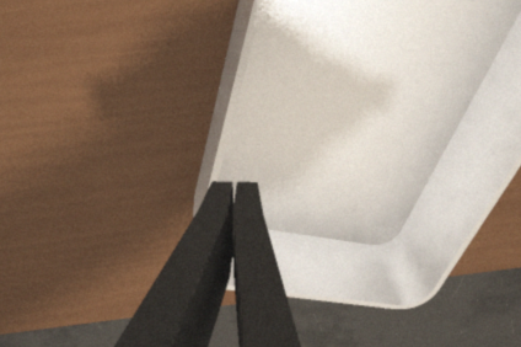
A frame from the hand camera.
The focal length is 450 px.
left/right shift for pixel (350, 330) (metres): right by 0.085
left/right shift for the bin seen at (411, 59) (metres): right by 0.094
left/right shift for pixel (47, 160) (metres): left by 0.133
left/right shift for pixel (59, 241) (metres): left by 0.141
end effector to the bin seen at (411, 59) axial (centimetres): 15.9
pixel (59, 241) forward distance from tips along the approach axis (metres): 0.145
